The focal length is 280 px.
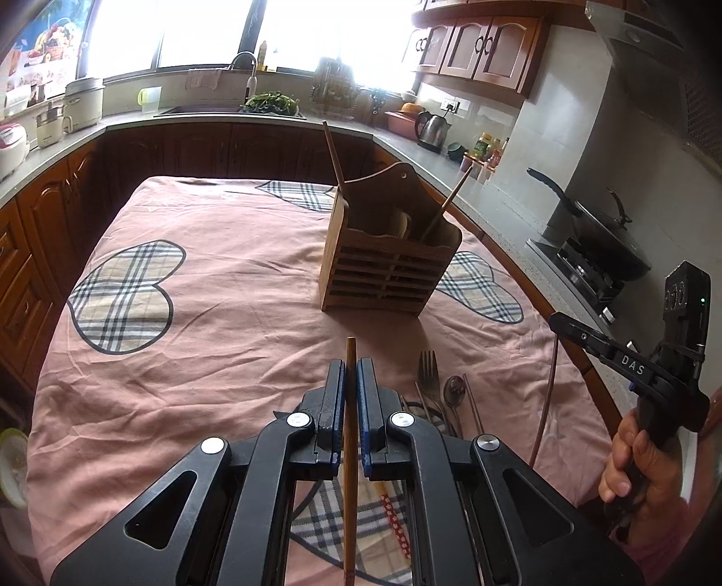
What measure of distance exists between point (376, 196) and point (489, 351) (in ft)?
0.886

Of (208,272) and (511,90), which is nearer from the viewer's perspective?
(208,272)

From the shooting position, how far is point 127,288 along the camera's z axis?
278mm

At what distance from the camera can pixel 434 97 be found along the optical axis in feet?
5.167

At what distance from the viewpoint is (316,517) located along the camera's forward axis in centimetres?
17.3

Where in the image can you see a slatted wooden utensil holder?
(388, 275)

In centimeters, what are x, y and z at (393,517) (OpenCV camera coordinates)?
(4.0, 19.2, 18.3)

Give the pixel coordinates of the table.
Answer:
[217, 325]

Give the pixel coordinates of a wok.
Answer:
(600,235)

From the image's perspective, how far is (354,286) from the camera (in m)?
0.334

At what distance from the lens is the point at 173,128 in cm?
95.7

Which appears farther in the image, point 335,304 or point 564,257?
point 564,257

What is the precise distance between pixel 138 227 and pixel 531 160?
1182mm

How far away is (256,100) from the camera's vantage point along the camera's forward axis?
121.8 centimetres

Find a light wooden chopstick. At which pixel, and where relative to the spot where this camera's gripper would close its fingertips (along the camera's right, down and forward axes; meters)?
[350, 451], offset (0.001, 0.032, -0.024)

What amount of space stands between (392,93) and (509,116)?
3.008 ft

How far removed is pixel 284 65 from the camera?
1.378m

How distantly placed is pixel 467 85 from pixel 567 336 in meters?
1.556

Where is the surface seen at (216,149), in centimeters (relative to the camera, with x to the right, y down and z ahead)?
(-63.8, -71.6, 111.8)

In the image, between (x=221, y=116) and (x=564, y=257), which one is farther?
(x=221, y=116)

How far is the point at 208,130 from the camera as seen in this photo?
40.61 inches

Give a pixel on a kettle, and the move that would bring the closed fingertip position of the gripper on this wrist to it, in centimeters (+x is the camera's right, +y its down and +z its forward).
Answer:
(432,126), offset (48.7, -100.5, 120.4)

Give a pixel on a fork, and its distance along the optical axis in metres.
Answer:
(428, 374), 0.310 metres
